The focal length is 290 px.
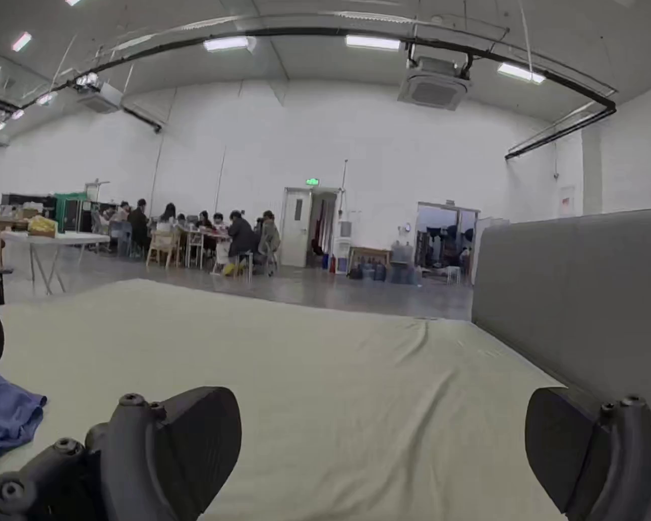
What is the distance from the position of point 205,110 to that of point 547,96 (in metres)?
9.523

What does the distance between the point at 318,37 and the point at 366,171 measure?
3544 mm

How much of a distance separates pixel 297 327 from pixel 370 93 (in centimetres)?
760.0

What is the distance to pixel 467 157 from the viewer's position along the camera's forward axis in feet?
21.859

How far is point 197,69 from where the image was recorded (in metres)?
6.579

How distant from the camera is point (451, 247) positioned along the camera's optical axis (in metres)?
7.128

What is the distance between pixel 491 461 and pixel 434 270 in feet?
23.705

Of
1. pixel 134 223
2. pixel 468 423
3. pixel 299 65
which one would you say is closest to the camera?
pixel 468 423

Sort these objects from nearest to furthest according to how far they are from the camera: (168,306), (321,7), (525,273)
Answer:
(525,273) → (168,306) → (321,7)

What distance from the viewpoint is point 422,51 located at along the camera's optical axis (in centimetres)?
475.4

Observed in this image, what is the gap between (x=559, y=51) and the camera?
3.225 m

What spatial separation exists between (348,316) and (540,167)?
27.403ft

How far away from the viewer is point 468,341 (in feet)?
3.308

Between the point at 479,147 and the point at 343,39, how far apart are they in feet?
14.904

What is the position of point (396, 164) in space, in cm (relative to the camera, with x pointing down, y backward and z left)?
(-247.8, -693.2, -175.7)

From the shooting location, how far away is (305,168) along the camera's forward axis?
721.5 centimetres

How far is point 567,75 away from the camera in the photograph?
3588 mm

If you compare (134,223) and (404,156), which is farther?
(404,156)

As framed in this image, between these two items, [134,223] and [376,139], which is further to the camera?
[376,139]

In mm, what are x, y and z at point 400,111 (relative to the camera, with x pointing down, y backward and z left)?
(-4006, -6812, -1876)

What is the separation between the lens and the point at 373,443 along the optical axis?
44.3 centimetres

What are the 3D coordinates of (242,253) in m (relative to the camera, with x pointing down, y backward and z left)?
(-0.112, -5.033, 1.484)
